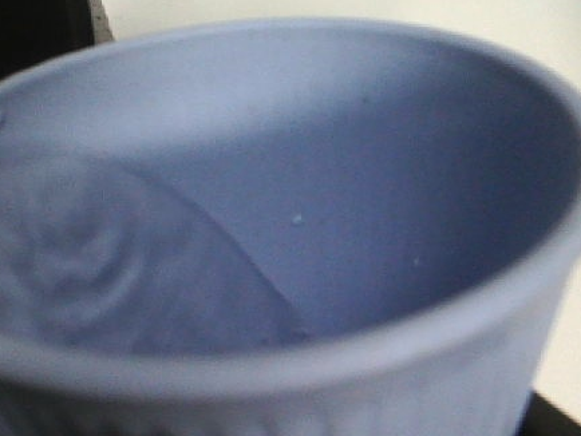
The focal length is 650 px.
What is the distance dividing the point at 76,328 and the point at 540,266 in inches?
3.12

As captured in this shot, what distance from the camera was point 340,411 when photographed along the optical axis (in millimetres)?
60

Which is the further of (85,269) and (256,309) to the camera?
(256,309)

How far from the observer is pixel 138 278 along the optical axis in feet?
0.42

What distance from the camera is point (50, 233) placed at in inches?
4.40

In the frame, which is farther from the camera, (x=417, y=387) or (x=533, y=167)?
(x=533, y=167)

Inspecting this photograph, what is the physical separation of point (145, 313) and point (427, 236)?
57 millimetres

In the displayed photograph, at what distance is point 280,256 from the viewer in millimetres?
138

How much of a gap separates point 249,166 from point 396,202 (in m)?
0.03

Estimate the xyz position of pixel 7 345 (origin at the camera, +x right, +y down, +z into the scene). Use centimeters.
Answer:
(-2.7, 1.2, 6.1)

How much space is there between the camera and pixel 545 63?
294 millimetres

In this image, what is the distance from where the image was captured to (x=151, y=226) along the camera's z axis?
0.13 metres

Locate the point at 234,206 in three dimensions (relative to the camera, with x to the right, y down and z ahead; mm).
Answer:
(-11, -2, 133)

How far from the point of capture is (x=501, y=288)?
0.08m

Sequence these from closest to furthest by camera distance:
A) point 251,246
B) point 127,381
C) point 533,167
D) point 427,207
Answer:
1. point 127,381
2. point 533,167
3. point 427,207
4. point 251,246

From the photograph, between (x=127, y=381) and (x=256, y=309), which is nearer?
(x=127, y=381)

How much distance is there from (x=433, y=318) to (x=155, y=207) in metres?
0.08

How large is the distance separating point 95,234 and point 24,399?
59 mm

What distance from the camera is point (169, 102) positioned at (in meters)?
0.12

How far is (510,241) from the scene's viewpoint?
0.10 meters

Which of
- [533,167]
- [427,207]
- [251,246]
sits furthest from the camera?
[251,246]

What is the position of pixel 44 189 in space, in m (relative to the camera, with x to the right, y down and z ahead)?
(-0.041, -0.005, 0.110)

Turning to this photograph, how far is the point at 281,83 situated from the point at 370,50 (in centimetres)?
1.7
